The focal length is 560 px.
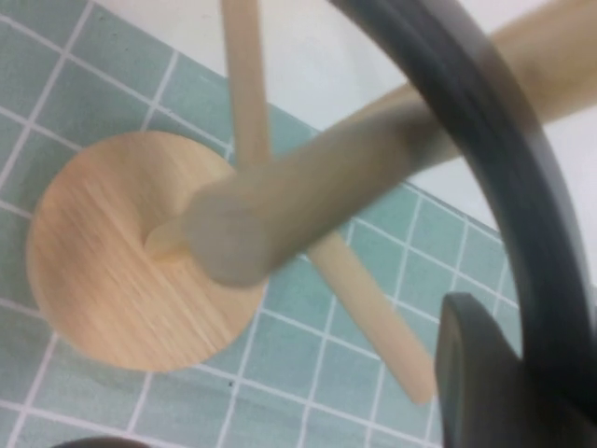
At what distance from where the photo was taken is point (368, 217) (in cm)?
39.5

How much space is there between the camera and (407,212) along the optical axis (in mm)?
416

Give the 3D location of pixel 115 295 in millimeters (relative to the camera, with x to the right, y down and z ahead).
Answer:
(-84, 31, 271)

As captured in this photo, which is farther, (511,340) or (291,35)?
(511,340)

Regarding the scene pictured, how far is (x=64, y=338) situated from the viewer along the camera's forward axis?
0.271 meters

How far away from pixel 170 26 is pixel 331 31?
9.8 centimetres

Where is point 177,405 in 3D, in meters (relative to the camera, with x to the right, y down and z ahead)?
(-0.059, 0.091, 0.295)

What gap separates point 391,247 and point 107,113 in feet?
0.684

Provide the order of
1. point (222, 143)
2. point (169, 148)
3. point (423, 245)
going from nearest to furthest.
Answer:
1. point (169, 148)
2. point (222, 143)
3. point (423, 245)

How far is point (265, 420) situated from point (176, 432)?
5.3cm

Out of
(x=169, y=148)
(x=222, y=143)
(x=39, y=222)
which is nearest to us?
(x=39, y=222)

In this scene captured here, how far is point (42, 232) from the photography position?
260mm

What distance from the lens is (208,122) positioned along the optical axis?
34.0cm

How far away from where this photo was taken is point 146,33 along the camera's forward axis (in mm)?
330

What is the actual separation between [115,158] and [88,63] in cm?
6.3

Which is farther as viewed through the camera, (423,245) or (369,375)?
(423,245)

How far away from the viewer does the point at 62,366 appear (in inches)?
10.60

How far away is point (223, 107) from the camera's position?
349 mm

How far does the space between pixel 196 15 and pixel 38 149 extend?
0.430 ft

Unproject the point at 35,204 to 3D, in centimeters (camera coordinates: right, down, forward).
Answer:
(-12.5, -1.3, 27.8)

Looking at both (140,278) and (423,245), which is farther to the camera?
(423,245)

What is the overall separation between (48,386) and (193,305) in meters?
0.076

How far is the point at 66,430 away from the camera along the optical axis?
10.41 inches
